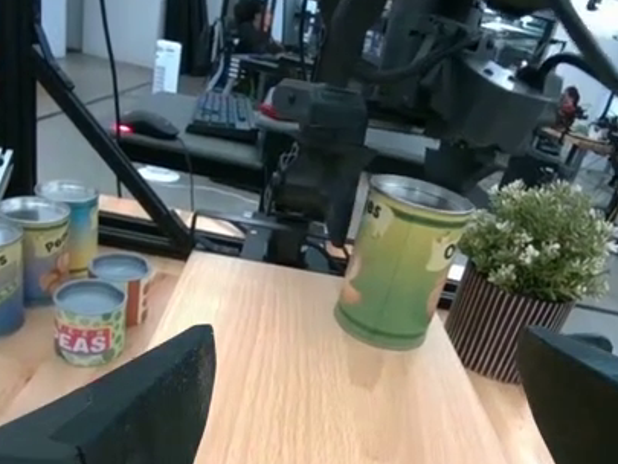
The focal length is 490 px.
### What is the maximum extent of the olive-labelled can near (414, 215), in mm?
113 mm

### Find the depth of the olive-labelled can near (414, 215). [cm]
29.8 cm

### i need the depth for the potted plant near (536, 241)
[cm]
52.9 cm

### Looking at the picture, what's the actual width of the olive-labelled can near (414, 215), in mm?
60 mm

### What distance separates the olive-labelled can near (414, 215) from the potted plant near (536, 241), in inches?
11.4 in

